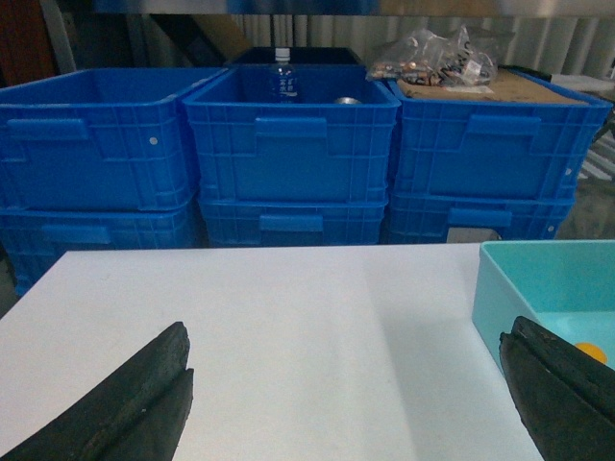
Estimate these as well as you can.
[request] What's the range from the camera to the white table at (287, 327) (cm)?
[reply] 46 centimeters.
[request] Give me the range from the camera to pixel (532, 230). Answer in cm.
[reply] 68 centimeters.
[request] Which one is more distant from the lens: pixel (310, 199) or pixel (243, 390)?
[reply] Pixel (310, 199).
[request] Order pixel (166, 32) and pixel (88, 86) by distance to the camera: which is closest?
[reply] Pixel (88, 86).
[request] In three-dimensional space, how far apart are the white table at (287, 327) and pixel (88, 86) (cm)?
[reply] 70 centimeters.
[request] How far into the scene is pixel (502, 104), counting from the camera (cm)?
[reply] 59 centimeters.
